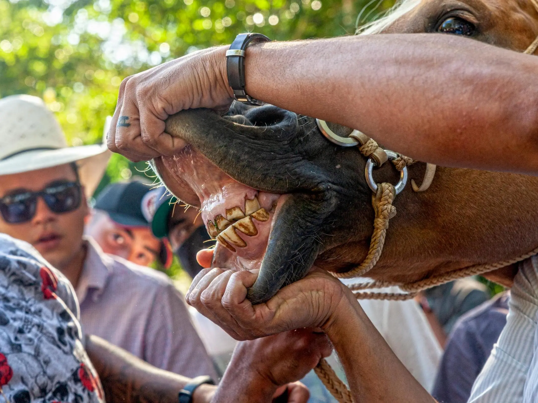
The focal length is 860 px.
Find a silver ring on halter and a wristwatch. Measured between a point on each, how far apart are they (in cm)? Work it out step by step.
Silver ring on halter: pixel (336, 136), depth ≈ 97.5 cm
Wristwatch: pixel (240, 65), depth ≈ 85.7 cm
Gap in the image plane ≈ 12.1 cm
Depth gap = 97.5 - 85.7 = 11.8 cm
Total distance = √(gap in the image plane² + depth gap²) = √(12.1² + 11.8²) = 16.9 cm
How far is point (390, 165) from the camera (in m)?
1.024
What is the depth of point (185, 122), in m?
0.889
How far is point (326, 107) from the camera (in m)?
0.814
